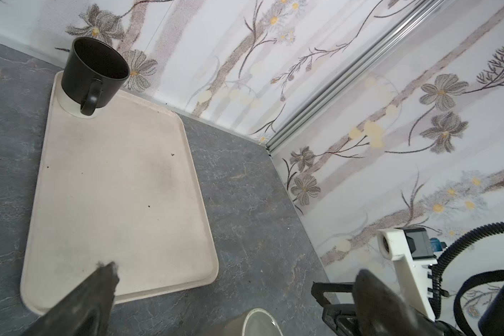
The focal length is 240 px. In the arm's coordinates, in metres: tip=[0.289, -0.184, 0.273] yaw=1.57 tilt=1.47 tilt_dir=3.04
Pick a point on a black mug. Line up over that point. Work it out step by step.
Black mug: at (94, 74)
Going straight down, the gripper lands: below the picture
Offset right in the picture: about -0.128 m
Offset up in the picture: about 0.299 m
Picture right, in the arm's axes = (cos(yaw), sin(yaw)) = (cos(1.57), sin(1.57)) = (0.001, 1.000)
Picture up, in the arm's axes = (-sin(yaw), cos(yaw)) = (-1.000, 0.001)
Move = offset right * picture right + offset up * picture up = -0.128 * (0.001, 1.000) + 0.299 * (-1.000, 0.001) = (-0.299, -0.128) m
Goal = tip + move = (0.289, -0.184) + (-0.299, -0.128) = (-0.010, -0.312) m
Length of the move = sqrt((-0.299)^2 + (-0.128)^2) = 0.325 m
Already lined up (within 0.02 m)? 0.325 >= 0.02, so no
